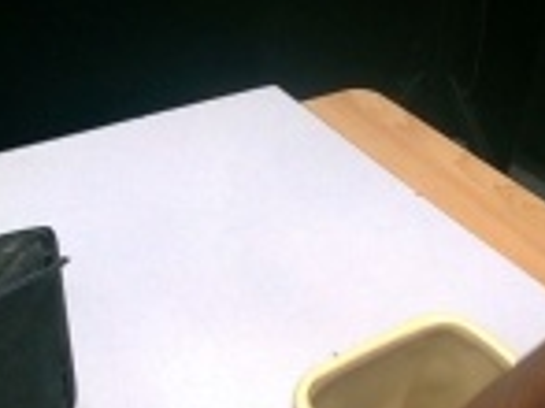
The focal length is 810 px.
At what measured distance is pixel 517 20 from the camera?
5.142ft

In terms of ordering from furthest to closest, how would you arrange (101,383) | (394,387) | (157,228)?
(157,228) > (101,383) > (394,387)

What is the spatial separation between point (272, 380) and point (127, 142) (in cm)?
26.8

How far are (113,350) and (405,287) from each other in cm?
17.4

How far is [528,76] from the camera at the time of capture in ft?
5.333

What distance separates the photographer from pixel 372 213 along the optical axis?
1.831 feet

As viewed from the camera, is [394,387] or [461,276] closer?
[394,387]

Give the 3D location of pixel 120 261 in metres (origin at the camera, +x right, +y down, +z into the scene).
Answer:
(-0.091, 0.035, 0.515)

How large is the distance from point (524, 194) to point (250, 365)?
0.921 feet

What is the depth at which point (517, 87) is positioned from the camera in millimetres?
1654

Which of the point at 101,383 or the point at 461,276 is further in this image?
the point at 461,276

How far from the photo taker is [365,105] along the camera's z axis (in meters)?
0.726

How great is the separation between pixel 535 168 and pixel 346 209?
4.451 ft

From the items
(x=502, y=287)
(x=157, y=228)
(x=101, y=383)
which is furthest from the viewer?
(x=157, y=228)

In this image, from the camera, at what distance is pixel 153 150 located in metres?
0.623

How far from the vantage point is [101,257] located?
517mm

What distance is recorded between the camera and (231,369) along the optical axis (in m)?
0.437

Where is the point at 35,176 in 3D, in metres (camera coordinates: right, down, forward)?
(-0.163, -0.020, 0.593)

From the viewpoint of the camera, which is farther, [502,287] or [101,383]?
[502,287]

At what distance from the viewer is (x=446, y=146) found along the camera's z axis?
2.183 feet

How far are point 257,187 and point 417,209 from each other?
4.51 inches

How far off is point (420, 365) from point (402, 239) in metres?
0.226

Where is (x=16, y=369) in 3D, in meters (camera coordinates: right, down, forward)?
(-0.024, 0.016, 0.081)
